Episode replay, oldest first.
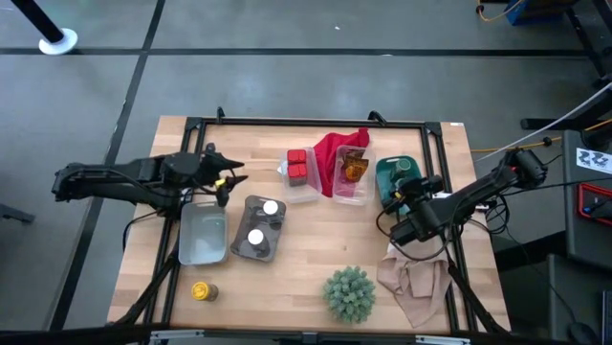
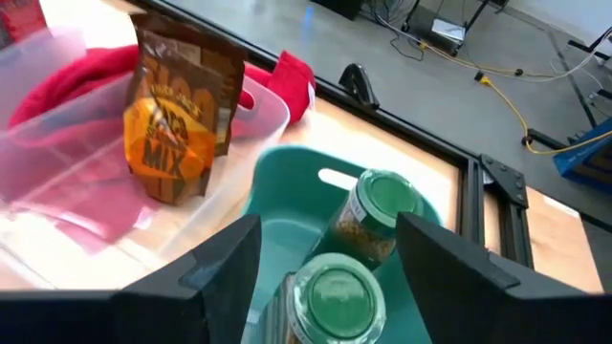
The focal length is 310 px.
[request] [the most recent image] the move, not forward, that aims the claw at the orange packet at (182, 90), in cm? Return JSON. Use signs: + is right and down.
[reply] {"right_cm": -9.0, "down_cm": -3.5}
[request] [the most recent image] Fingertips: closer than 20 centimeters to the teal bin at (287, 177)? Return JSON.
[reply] {"estimate": true}
